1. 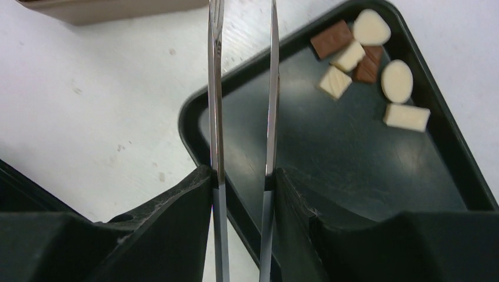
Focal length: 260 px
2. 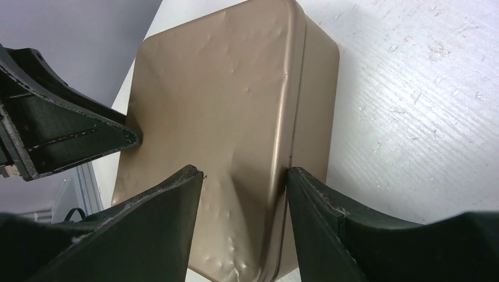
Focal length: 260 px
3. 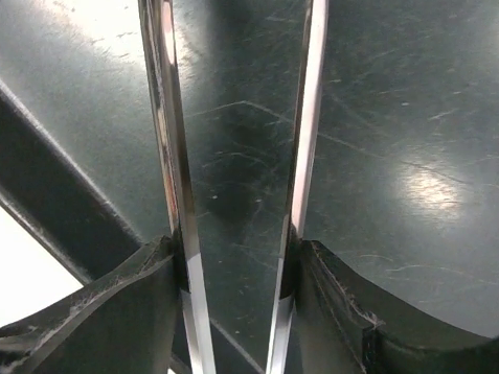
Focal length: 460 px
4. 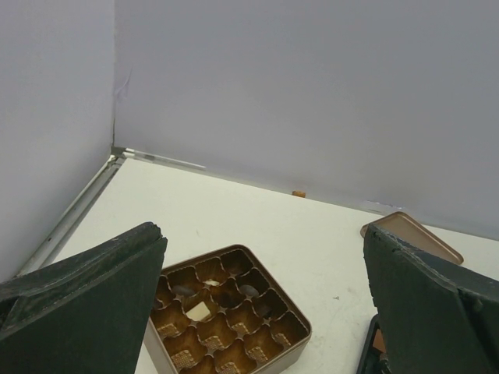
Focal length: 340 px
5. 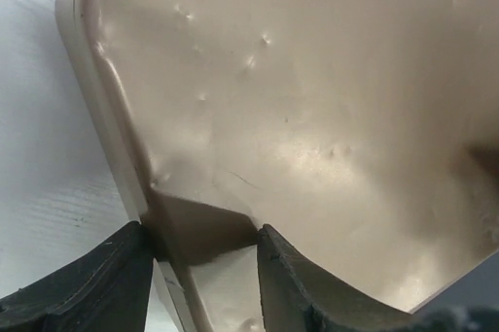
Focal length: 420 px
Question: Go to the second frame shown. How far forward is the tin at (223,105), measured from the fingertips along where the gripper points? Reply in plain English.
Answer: 0.043m ahead.

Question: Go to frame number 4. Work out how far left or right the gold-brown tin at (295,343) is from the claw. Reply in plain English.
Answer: 0.035m to the right, more or less.

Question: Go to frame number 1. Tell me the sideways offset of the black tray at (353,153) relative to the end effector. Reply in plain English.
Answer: Something like 0.117m to the right.

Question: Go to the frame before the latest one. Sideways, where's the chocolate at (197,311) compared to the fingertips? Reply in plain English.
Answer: 0.096m to the left or so.

